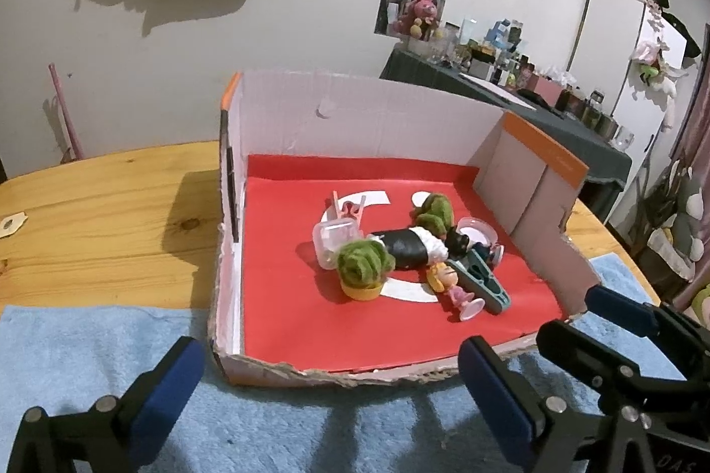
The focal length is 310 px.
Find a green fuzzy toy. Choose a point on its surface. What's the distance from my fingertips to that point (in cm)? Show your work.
Where the fingertips would meet: pixel (329, 330), depth ≈ 13.1 cm
Green fuzzy toy: pixel (364, 261), depth ≈ 18.2 cm
Ahead = object depth - fingertip depth = 18.2 - 13.1 = 5.1 cm
Right of the fingertips ≈ 2.1 cm
Down from the fingertips ≈ -2.8 cm
Total distance = √(ahead² + right² + down²) = √(5.1² + 2.1² + (-2.8)²) = 6.2 cm
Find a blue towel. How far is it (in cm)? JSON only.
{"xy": [367, 470], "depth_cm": 13.0}
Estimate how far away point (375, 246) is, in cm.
19.8
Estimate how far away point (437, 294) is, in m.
0.217
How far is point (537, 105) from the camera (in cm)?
84.9
